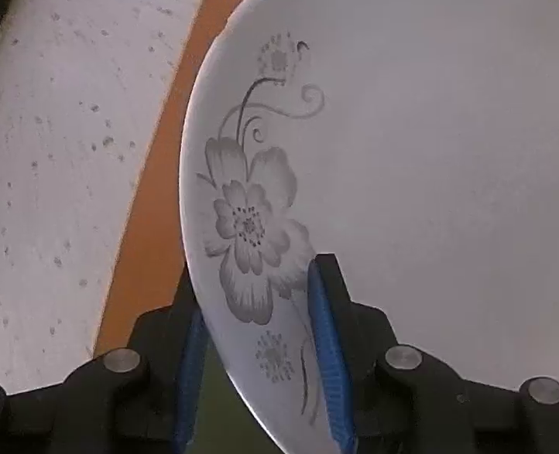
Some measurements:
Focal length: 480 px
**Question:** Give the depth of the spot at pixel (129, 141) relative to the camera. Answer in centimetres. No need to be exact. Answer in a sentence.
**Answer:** From the viewpoint of this photo, the spot at pixel (129, 141) is 17 cm away.

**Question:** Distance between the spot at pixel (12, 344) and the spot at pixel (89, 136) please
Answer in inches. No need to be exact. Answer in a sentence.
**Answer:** In the real scene, the spot at pixel (12, 344) and the spot at pixel (89, 136) are separated by 3 in, point to point.

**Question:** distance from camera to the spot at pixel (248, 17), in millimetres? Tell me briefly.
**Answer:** The spot at pixel (248, 17) sits 114 mm from the camera.

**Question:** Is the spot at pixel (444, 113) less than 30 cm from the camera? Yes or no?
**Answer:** Yes

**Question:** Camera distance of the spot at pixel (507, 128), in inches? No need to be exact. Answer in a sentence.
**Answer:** The spot at pixel (507, 128) has a depth from the camera of 6 in.

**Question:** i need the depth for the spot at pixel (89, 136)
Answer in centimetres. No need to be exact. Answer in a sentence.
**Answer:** The range from the camera to the spot at pixel (89, 136) is 17 cm.

